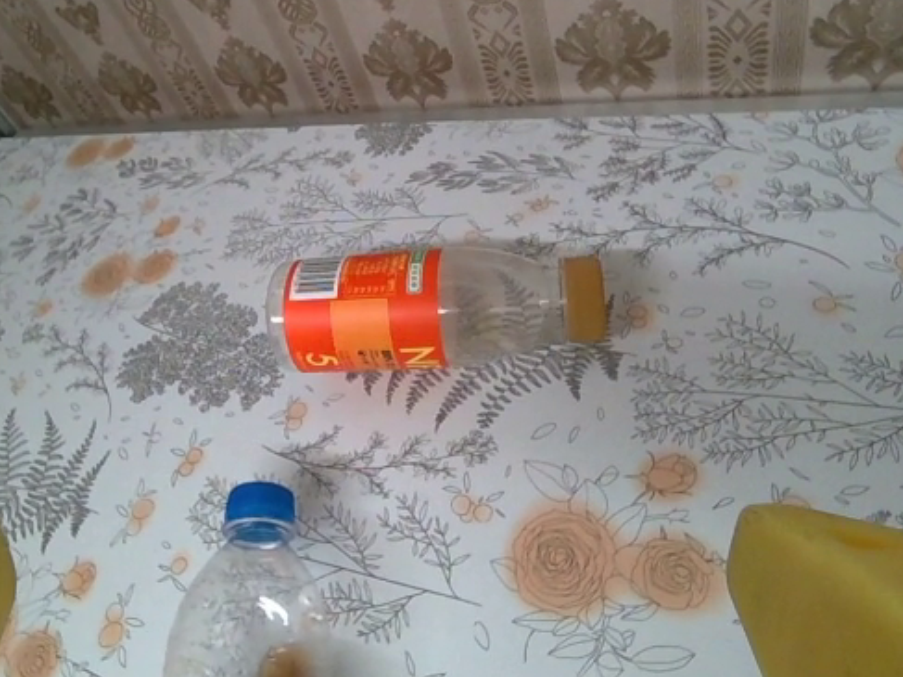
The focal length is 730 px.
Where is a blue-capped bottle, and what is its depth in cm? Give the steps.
Pixel: (247, 620)
Endpoints: (184, 598), (321, 598)
Apparent span = 321 - 184 = 137 px
Actual span ≈ 5.9 cm
Distance from the camera = focal length · actual span / apparent span = 730 · 5.9 / 137 = 31.4 cm
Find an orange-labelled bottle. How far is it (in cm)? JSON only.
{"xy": [410, 310], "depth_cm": 33.2}
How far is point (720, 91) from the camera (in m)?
0.444
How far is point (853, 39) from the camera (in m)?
0.392
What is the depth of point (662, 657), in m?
0.257
